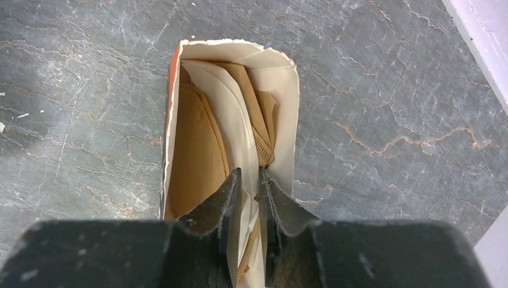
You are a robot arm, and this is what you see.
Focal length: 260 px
so is the brown paper coffee filter at pixel (200, 170) left of the tool tip or what

yes

How far is the brown paper coffee filter at pixel (200, 170) in front of your fingers, counting only the gripper's forward direction in millimetres? A rough figure will do. Write numbers in words.

twenty-four millimetres

